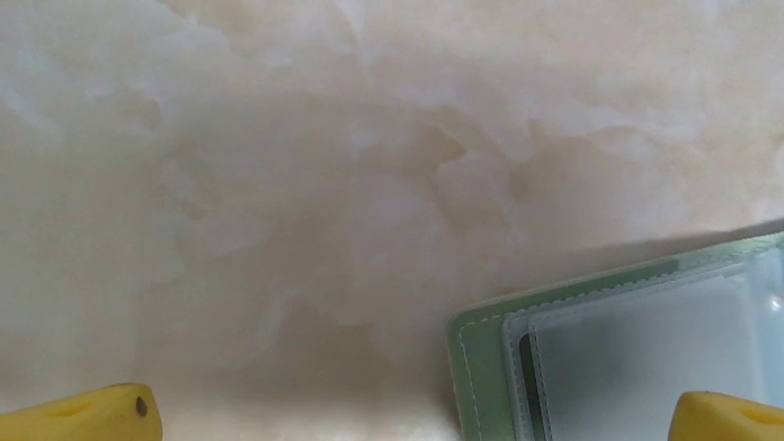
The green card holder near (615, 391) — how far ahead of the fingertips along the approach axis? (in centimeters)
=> 2.4cm.
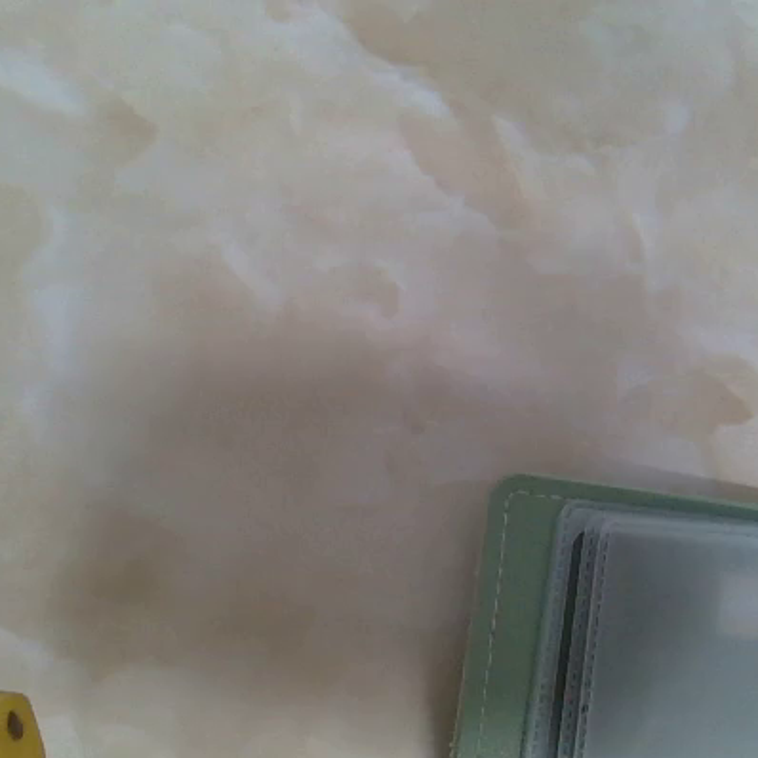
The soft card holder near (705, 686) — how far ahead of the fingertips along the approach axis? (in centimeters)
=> 3.6cm.
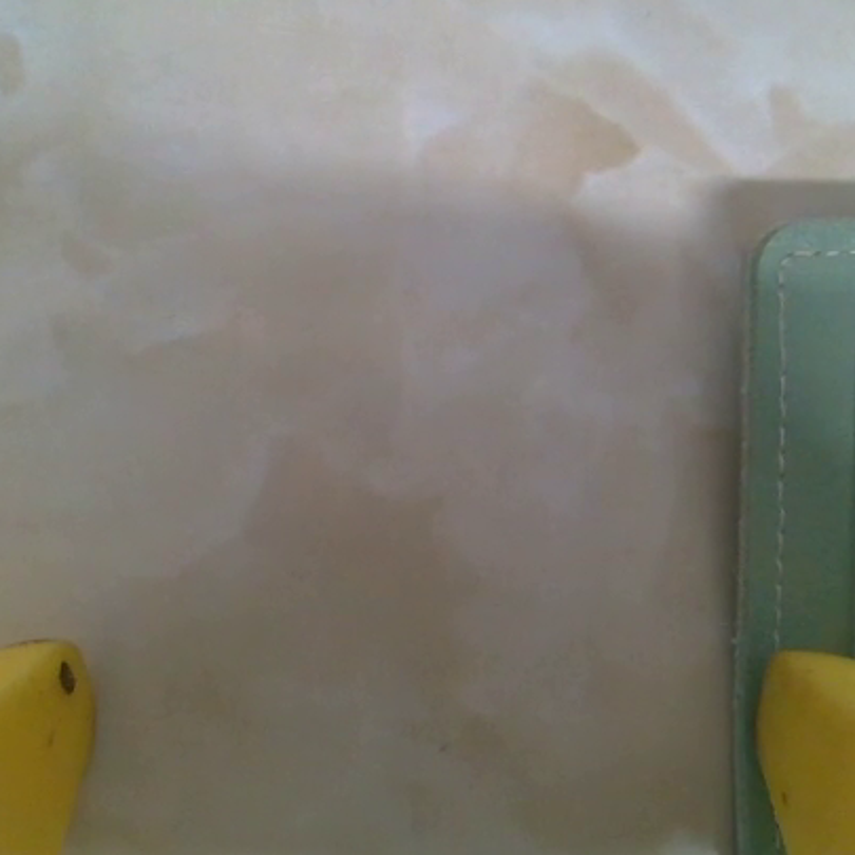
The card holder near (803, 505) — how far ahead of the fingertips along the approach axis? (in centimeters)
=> 0.9cm.
